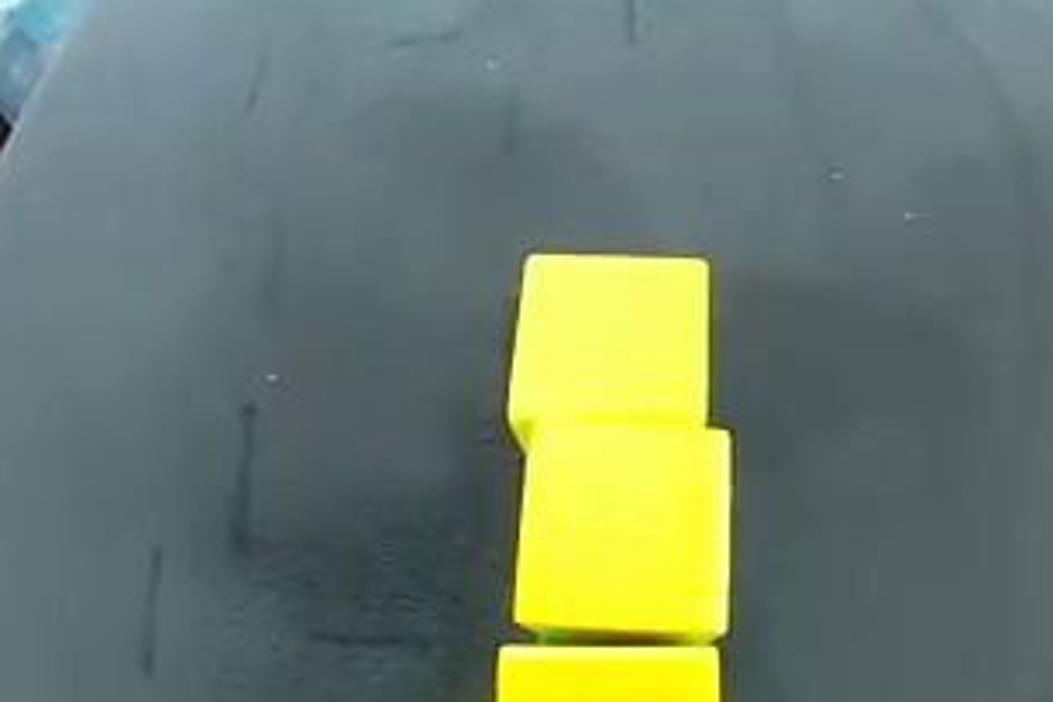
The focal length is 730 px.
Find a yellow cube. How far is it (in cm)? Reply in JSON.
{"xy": [617, 328], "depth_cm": 11.4}
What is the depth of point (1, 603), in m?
0.191
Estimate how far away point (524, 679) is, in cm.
11.0
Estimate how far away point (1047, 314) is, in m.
0.209
